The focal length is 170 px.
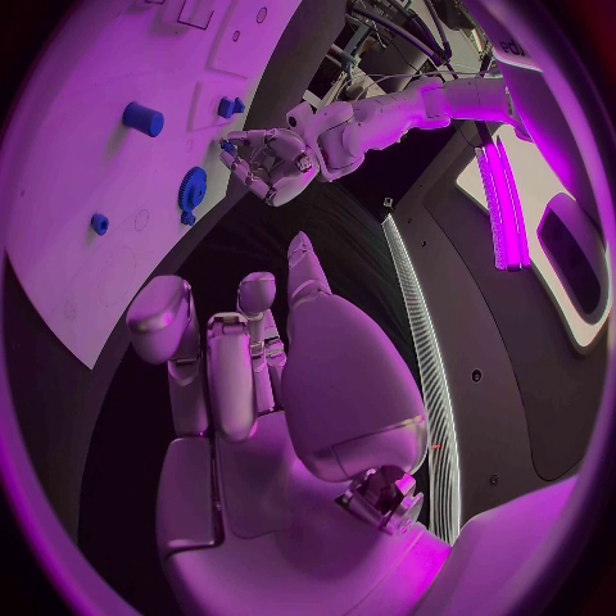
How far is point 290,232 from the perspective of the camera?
1.159m

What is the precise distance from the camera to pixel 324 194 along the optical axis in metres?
1.813

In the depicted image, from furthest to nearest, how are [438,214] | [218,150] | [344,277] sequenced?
[438,214], [344,277], [218,150]

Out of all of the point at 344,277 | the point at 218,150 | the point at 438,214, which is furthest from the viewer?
the point at 438,214

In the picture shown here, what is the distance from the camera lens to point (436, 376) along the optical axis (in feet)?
4.120

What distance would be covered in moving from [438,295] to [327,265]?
1.300 m

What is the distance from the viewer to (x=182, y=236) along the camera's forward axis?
0.283m

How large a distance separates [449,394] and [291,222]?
1.755m

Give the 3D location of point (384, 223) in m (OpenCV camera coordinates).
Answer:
(1.439, -1.191, 2.736)

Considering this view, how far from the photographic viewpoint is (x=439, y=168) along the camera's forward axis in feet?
6.088

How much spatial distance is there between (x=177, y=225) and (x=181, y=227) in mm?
18

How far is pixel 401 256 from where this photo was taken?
2188 millimetres

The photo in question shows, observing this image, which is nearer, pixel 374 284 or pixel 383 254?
pixel 374 284

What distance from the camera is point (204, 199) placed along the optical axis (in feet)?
0.948

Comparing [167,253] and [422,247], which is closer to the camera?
[167,253]

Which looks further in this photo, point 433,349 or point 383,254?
point 383,254

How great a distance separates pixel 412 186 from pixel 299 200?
2285 millimetres

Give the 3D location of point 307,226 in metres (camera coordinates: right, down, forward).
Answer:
(0.032, -0.520, 1.324)

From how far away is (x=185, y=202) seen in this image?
0.209 m

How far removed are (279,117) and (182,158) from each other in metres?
0.421

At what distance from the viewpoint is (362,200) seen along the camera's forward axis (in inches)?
101.19

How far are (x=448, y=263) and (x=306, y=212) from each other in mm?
1614

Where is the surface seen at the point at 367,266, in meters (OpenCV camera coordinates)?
(0.656, -0.337, 1.672)
